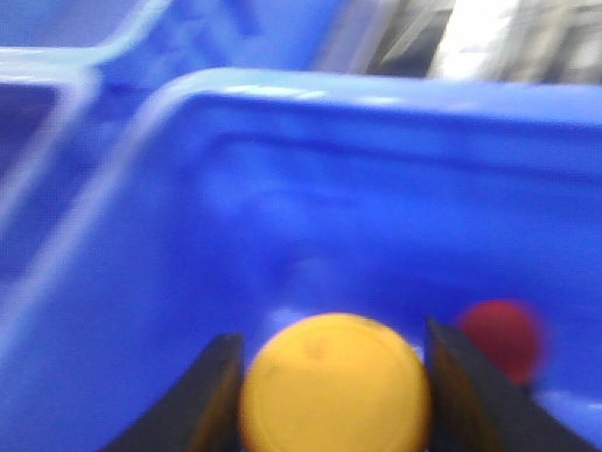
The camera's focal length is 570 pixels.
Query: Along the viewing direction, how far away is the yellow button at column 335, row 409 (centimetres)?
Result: Around 9.6 centimetres
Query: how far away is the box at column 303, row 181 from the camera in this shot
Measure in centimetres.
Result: Around 26.7 centimetres
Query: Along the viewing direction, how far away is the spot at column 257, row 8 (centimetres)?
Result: Around 38.4 centimetres
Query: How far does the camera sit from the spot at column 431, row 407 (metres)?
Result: Around 0.102 metres
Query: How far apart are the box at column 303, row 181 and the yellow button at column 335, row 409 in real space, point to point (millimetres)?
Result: Around 178 millimetres
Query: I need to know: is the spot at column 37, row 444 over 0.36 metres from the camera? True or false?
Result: False
